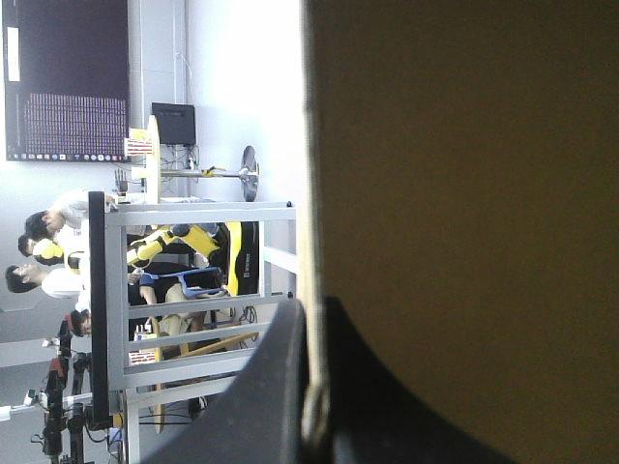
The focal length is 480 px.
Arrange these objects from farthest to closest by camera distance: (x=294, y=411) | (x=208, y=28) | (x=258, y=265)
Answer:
(x=208, y=28) > (x=258, y=265) > (x=294, y=411)

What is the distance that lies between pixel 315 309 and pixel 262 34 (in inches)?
133.49

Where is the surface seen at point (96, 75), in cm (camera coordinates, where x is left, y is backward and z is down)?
(220.5, -508.1, -139.7)

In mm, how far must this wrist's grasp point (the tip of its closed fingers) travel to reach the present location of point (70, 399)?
2065

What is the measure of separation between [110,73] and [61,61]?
1.548 ft

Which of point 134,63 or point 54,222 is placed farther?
point 134,63

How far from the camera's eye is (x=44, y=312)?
4.79m

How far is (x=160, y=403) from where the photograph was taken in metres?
1.79

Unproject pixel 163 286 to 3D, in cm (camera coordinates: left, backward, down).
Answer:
(107.7, -364.6, 59.7)

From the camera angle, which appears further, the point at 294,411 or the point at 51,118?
the point at 51,118

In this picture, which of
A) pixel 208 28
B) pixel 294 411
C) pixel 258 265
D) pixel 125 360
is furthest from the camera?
pixel 208 28

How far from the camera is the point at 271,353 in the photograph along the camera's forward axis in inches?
3.51

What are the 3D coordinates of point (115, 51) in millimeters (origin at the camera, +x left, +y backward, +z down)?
(2024, -5137, -1671)

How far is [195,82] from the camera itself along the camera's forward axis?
5.06m

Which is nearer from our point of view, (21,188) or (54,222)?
(54,222)

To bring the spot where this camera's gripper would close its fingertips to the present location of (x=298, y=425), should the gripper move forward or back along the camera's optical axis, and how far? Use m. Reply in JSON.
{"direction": "back", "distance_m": 0.049}

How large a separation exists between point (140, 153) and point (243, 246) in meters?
0.90

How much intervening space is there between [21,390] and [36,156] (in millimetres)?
2252

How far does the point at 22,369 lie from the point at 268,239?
325.0 centimetres

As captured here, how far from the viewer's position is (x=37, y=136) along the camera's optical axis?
4912 mm

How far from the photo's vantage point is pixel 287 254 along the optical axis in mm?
2596

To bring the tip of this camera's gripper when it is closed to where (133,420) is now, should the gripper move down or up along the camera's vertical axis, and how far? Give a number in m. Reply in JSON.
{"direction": "down", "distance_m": 0.719}

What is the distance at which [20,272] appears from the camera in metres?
3.38

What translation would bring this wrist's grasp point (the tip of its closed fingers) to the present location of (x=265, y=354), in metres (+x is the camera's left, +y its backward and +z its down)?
(0.009, 0.031, -0.004)

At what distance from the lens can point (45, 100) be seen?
492.5 cm

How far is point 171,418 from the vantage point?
7.275 feet

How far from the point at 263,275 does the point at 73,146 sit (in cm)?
318.3
